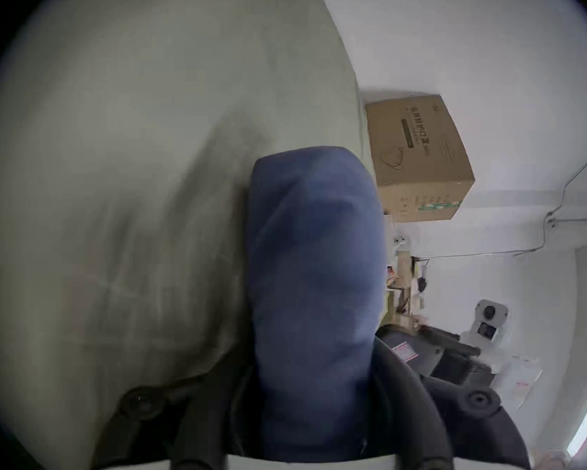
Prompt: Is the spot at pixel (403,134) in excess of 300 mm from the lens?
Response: yes

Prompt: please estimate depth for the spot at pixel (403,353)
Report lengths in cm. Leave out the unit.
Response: 11.7

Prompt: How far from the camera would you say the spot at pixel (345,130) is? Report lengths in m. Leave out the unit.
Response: 0.300

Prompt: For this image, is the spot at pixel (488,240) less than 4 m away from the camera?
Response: yes

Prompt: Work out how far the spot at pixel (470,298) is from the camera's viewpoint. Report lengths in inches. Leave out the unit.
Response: 79.8

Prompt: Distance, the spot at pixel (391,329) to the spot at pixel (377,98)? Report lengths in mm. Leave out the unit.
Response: 1266

